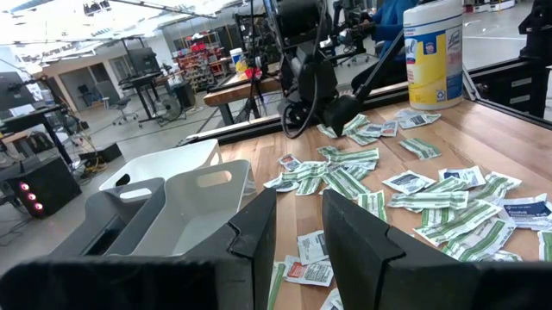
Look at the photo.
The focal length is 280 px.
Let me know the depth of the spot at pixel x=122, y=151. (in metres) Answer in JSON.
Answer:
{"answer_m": 3.906}
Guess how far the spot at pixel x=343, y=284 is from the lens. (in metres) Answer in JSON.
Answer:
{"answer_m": 0.084}
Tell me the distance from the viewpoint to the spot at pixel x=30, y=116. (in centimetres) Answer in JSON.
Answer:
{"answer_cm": 340.8}
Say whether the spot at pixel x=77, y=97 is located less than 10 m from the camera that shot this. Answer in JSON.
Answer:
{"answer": true}
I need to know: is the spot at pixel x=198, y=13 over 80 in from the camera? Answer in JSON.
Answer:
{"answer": true}
